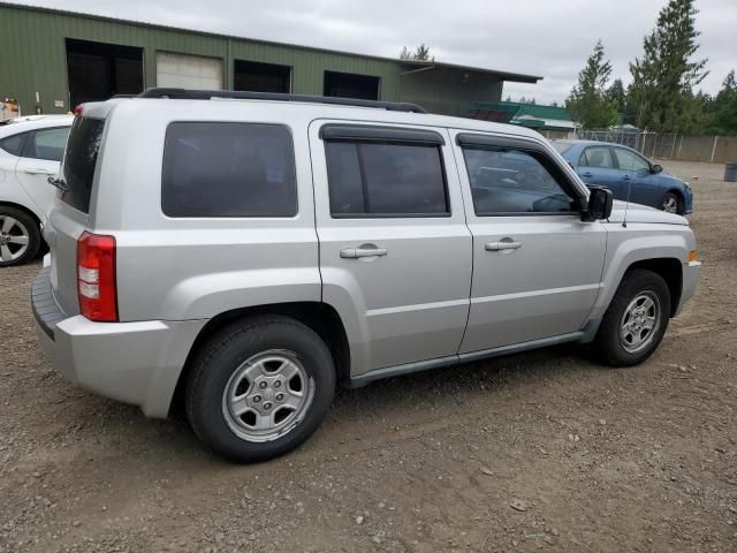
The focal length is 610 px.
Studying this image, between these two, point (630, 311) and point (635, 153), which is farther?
point (635, 153)

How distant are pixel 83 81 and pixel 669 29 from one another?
36.0 meters

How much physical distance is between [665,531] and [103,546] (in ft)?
8.18

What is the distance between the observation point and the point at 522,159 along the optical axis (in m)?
3.93

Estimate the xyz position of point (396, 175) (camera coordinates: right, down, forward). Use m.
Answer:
(0.16, -0.56, 3.38)

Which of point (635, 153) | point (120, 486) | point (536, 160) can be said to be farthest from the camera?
point (635, 153)

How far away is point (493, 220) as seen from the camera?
366cm

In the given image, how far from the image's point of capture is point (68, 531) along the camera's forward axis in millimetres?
2607

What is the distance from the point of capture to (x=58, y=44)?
19.9 meters

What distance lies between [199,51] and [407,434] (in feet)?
70.9

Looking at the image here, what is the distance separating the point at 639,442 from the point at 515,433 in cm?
72

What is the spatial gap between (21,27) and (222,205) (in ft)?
68.6

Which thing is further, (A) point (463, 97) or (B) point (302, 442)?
(A) point (463, 97)

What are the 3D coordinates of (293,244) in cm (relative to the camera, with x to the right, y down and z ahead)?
(-37, -15, 296)

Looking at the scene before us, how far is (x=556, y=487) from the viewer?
122 inches

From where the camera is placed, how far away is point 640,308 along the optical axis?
4609 mm

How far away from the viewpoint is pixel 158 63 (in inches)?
851

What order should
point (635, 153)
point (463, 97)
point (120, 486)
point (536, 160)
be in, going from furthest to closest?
point (463, 97), point (635, 153), point (536, 160), point (120, 486)

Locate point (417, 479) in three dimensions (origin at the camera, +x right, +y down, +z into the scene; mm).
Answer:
(251, 1042, 3102)

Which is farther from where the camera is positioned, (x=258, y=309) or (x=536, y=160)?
(x=536, y=160)

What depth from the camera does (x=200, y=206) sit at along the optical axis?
2.80 meters

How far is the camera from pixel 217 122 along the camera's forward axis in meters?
2.88

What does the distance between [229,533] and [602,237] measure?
3.01 m
